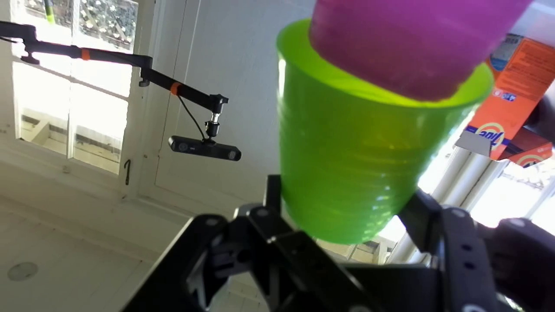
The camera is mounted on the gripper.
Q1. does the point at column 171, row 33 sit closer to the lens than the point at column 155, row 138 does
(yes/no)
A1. Yes

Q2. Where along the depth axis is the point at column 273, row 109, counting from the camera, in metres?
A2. 1.40 metres

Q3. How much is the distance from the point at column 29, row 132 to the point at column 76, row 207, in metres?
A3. 0.49 metres

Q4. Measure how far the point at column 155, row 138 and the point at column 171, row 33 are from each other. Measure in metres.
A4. 0.51 metres

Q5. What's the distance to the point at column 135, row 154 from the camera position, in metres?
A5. 1.58 metres

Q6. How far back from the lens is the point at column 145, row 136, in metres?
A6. 1.56 metres

